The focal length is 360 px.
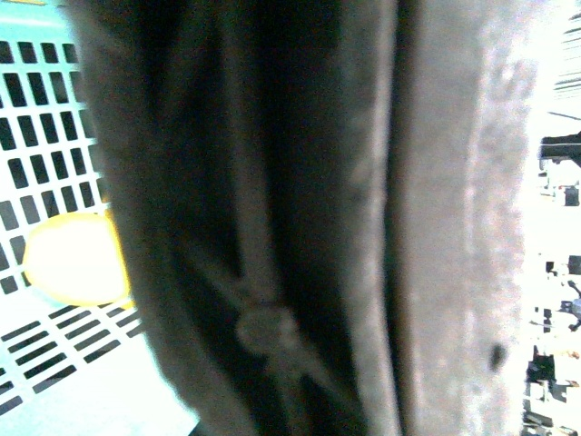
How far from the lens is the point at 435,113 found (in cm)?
7.0
